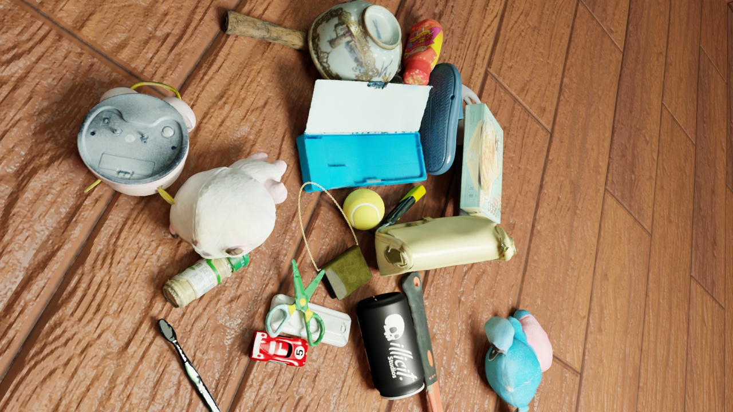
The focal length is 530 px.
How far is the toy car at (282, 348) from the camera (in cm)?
71.9
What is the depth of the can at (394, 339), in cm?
80.2
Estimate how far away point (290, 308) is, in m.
0.722
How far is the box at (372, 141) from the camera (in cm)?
86.1
